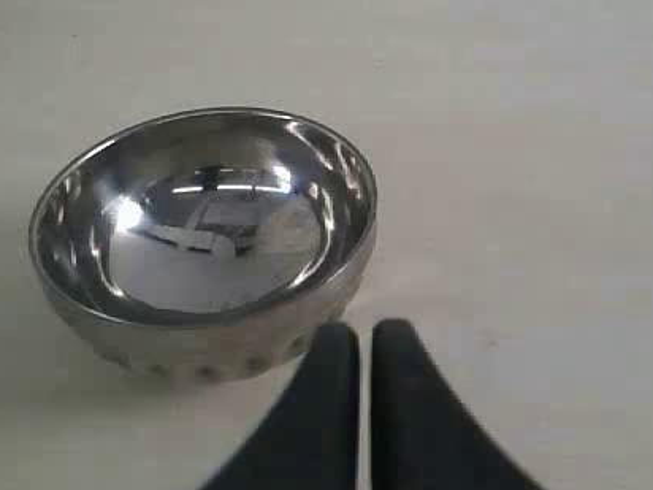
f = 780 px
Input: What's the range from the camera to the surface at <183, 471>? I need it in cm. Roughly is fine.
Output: 31 centimeters.
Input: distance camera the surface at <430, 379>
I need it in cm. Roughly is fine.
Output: 10 centimeters.
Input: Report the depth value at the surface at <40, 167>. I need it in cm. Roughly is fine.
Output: 45 centimeters.
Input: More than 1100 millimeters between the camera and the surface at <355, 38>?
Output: No.
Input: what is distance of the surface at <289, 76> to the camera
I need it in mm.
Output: 521 millimeters.
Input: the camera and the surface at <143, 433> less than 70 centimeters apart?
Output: Yes.
